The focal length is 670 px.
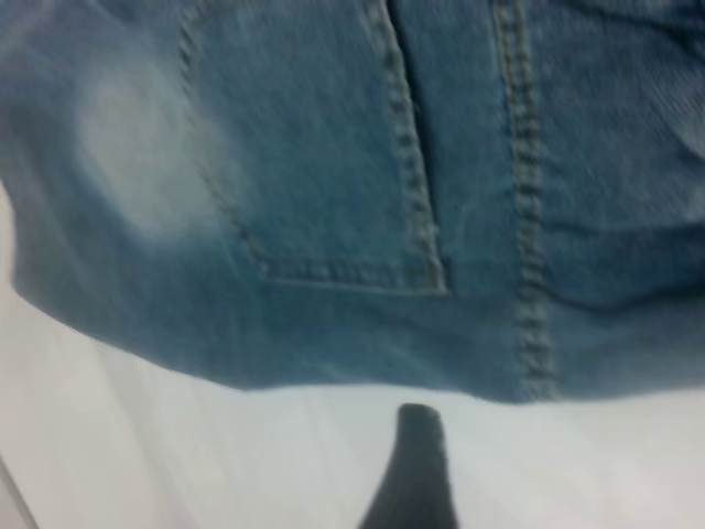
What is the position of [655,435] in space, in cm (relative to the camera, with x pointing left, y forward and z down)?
(-10.0, 21.9, 5.4)

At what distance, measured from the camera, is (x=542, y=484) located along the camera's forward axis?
0.261 metres

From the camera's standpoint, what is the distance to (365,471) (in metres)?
0.339

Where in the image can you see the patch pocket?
(321,165)

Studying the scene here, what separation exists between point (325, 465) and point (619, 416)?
181 mm

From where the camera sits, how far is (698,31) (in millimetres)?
170

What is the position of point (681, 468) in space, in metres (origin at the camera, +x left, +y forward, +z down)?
(-0.108, 0.217, 0.064)

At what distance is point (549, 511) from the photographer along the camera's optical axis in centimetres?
26.4

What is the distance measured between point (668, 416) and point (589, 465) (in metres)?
0.040

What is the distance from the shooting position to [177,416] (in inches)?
18.49

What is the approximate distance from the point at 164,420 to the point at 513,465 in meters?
0.297

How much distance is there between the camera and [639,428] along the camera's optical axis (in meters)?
0.223

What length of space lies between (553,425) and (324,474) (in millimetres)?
160

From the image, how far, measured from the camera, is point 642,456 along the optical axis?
0.741ft

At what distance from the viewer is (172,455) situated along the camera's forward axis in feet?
1.651
